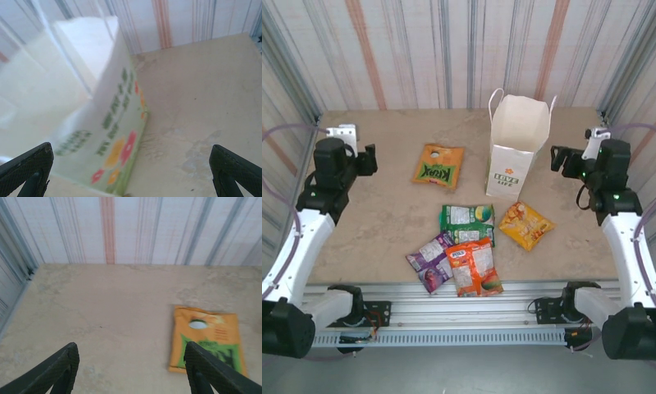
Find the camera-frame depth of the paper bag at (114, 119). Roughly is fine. 206 mm
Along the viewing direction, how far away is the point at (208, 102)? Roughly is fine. 390 mm
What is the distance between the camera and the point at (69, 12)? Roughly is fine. 471 mm
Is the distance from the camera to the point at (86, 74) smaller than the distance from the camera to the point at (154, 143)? yes
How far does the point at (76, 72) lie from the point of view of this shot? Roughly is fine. 295 mm
